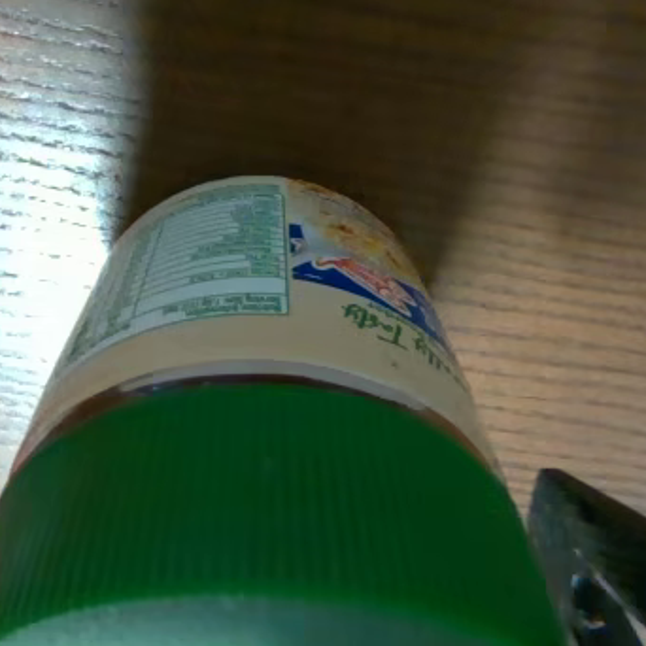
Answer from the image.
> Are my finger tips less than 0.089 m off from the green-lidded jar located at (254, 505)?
Yes
